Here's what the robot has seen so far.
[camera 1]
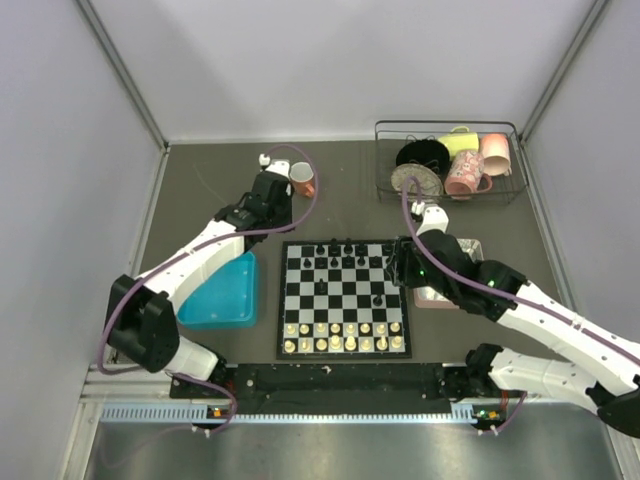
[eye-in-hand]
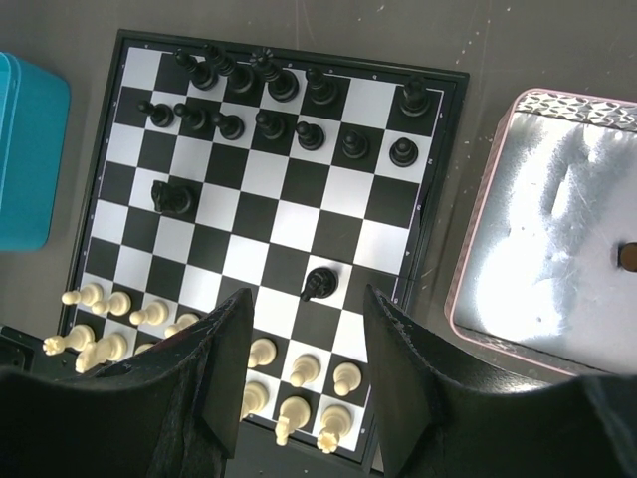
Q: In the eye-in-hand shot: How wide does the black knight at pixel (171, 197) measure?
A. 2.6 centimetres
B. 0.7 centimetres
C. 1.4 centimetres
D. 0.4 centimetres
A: A.
